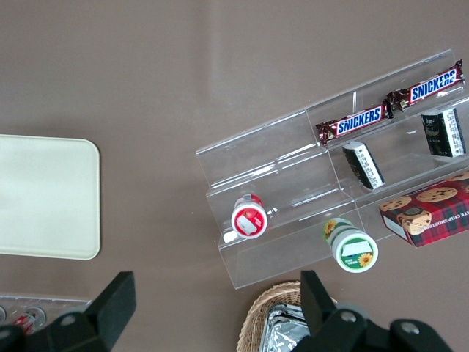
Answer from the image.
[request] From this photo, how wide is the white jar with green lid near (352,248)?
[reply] 1.9 inches
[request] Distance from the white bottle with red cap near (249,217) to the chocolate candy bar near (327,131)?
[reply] 8.1 inches
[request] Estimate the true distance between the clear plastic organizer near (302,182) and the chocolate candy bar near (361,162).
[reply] 5.9 inches
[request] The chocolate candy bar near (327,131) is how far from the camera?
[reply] 19.0 inches
